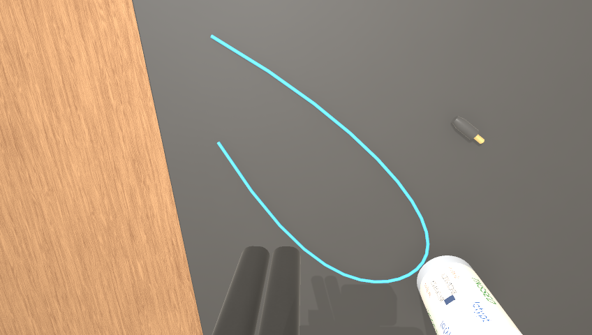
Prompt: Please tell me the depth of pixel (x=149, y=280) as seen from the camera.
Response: 145.5 cm

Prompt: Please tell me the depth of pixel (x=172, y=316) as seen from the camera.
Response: 148.6 cm

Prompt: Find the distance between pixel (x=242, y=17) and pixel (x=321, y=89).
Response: 10.2 cm

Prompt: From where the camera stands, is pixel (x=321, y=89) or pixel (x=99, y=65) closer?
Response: Pixel (x=321, y=89)

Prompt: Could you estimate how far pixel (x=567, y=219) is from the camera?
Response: 35.3 cm

